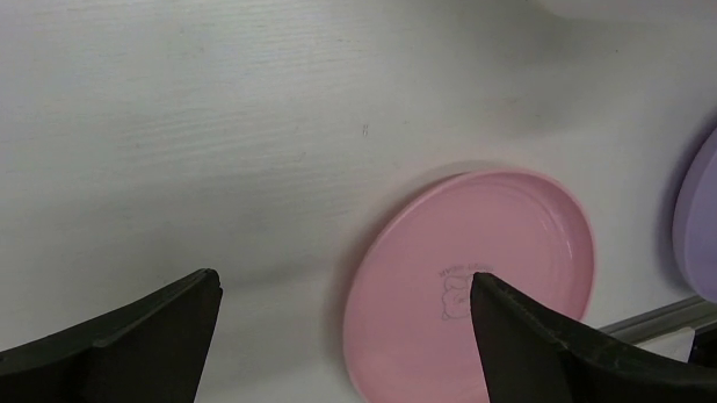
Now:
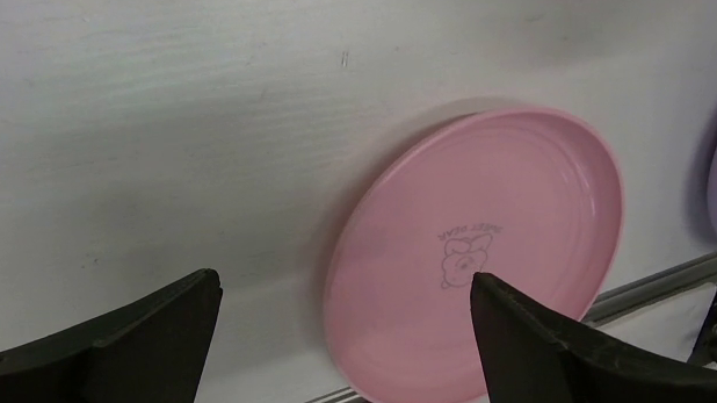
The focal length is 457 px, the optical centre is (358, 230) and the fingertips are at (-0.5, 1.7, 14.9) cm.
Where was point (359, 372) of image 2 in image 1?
[372, 391]
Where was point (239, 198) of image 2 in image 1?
[277, 236]
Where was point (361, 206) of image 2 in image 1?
[375, 244]
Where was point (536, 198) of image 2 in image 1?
[521, 242]
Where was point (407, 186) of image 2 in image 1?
[413, 230]
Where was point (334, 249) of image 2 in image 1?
[353, 280]
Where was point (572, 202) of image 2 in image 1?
[552, 246]
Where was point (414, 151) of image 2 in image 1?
[419, 200]
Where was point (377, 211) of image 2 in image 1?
[388, 249]
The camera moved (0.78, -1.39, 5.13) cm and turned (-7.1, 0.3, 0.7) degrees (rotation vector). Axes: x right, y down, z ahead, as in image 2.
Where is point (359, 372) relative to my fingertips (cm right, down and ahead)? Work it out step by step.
Same point in image 1: (372, 391)
Lens distortion: small
With the camera's turn undone = (372, 391) rotated by (7.1, -0.3, -0.7) degrees = (371, 330)
Disparity in y = 330 - 372 = -42 px
Pixels from centre = 330 - 230 = 100 px
Depth = (focal length * move down - pixels from centre * move ahead) / disparity = (457 * (-1.39) - 100 * 5.13) / (-42) = (-635.23 - 513) / (-42) = -1148.23 / (-42) = 27.3 cm
Right of the camera = (x - centre x) * depth / focal length = (359 - 358) * 27.3 / 457 = 0.1 cm
Down from the camera = (y - centre y) * depth / focal length = (372 - 230) * 27.3 / 457 = 8.5 cm
Offset = (right, down, depth) - fingertips = (0.1, 8.5, 27.3) - (-0.5, 1.7, 14.9) = (0.6, 6.8, 12.4) cm
Is that point where the fingertips would close? no
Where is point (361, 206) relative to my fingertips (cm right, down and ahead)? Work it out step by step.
Same point in image 1: (375, 244)
Lens distortion: small
With the camera's turn undone = (375, 244) rotated by (7.1, -0.3, -0.7) degrees = (372, 187)
Disparity in y = 187 - 206 = -19 px
Pixels from centre = 187 - 230 = -43 px
Depth = (focal length * move down - pixels from centre * move ahead) / disparity = (457 * (-1.39) - (-43) * 5.13) / (-19) = (-635.23 - (-220.59)) / (-19) = -414.64 / (-19) = 21.8 cm
Right of the camera = (x - centre x) * depth / focal length = (361 - 358) * 21.8 / 457 = 0.1 cm
Down from the camera = (y - centre y) * depth / focal length = (206 - 230) * 21.8 / 457 = -1.1 cm
Offset = (right, down, depth) - fingertips = (0.1, -1.1, 21.8) - (-0.5, 1.7, 14.9) = (0.6, -2.8, 6.9) cm
Is that point where the fingertips would close? no
